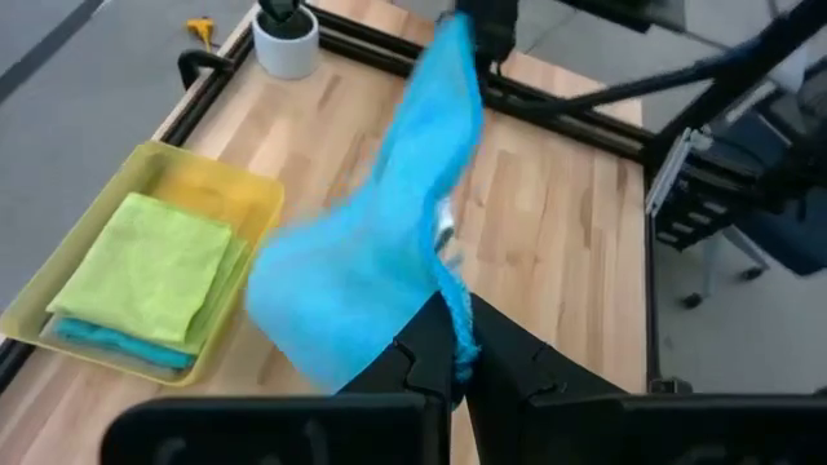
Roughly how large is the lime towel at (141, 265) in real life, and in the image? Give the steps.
True size ≈ 14.4 cm
Endpoints: (118, 329), (164, 203)
Apparent size = √((164 - 118)² + (329 - 203)²) = 134 px
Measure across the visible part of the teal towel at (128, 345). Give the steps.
True size ≈ 14.0 cm
Endpoints: (56, 326), (192, 362)
Apparent size = √((192 - 56)² + (362 - 326)²) = 141 px
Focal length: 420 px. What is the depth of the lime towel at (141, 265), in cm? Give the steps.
Depth = focal length × true size / apparent size = 420 × 14.4 / 134 = 45.1 cm
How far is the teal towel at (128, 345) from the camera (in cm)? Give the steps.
Depth = focal length × true size / apparent size = 420 × 14.0 / 141 = 41.7 cm
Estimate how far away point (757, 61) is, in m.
0.557
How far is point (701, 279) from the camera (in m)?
1.737
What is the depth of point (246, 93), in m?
0.654
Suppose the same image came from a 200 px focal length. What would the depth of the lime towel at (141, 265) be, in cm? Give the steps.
Depth = focal length × true size / apparent size = 200 × 14.4 / 134 = 21.5 cm
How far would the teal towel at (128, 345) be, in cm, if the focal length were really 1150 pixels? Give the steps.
Depth = focal length × true size / apparent size = 1150 × 14.0 / 141 = 114.2 cm
